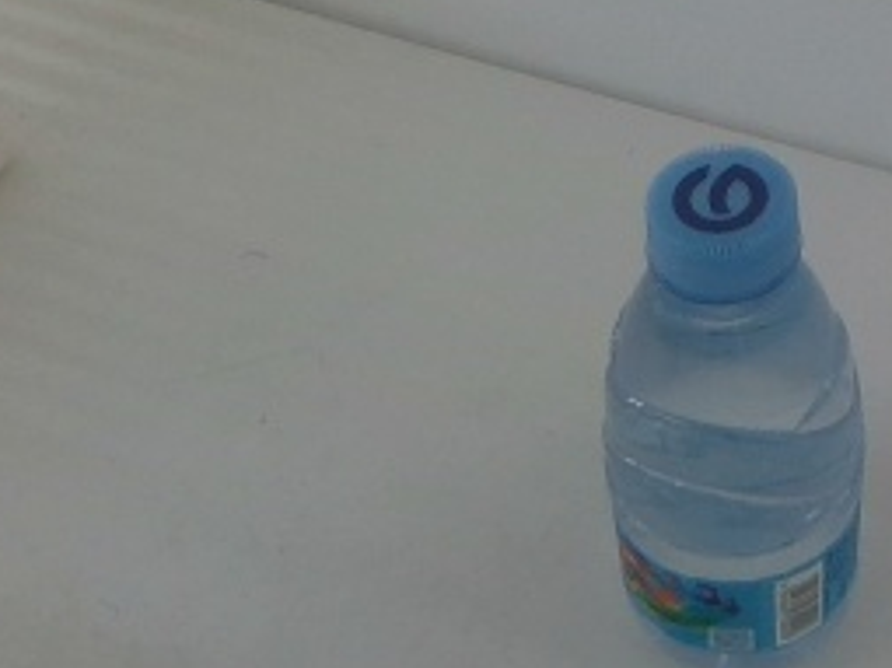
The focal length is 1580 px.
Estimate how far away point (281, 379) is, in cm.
52.2
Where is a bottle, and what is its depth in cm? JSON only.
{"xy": [736, 421], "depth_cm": 34.8}
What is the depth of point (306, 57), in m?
0.62
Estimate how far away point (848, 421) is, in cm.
36.5
